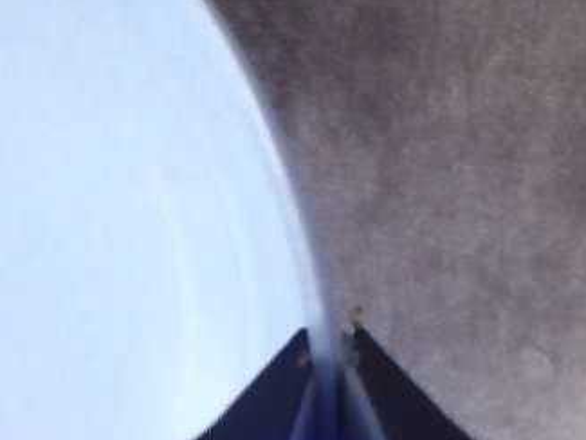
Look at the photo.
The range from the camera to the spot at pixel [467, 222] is 0.23 meters.
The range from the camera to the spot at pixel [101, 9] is 0.15 meters.
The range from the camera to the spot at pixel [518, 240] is 0.23 meters.
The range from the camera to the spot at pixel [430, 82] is 0.24 meters.
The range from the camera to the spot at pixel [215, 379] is 0.16 meters.
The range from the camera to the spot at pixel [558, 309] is 0.22 meters.
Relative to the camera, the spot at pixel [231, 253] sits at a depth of 0.15 meters.
